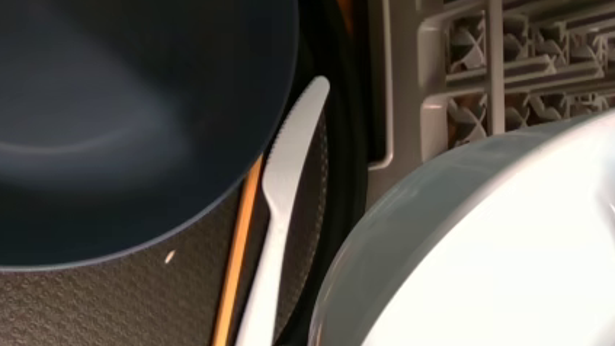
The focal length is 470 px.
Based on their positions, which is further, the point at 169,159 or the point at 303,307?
the point at 303,307

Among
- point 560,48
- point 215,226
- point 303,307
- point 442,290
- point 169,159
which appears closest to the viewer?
point 442,290

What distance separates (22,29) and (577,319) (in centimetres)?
23.1

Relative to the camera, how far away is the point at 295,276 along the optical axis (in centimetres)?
27.2

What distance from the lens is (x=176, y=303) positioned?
0.235 m

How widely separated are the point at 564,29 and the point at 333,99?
0.240m

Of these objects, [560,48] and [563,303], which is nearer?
[563,303]

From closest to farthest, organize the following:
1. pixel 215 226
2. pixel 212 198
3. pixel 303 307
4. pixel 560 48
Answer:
pixel 212 198 → pixel 215 226 → pixel 303 307 → pixel 560 48

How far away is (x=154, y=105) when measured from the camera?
0.227m

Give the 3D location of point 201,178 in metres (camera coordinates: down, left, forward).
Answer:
(0.002, 0.047, 0.207)

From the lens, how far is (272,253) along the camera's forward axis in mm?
261

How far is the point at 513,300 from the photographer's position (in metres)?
0.127

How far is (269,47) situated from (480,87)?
10.1 centimetres

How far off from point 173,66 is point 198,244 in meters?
0.089

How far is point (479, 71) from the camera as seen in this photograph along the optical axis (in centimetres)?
23.0

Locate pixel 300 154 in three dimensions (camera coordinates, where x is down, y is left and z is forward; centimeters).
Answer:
(-1.0, 0.4, 26.9)

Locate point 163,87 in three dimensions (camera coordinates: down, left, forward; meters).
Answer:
(-0.040, 0.069, 0.229)

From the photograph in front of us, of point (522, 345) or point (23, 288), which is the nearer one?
point (522, 345)

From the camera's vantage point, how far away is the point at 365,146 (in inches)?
11.07

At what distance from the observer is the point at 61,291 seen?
208mm

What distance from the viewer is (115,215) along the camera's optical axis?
194 mm

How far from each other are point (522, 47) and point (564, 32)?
0.069 m

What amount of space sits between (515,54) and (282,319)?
10.00 inches
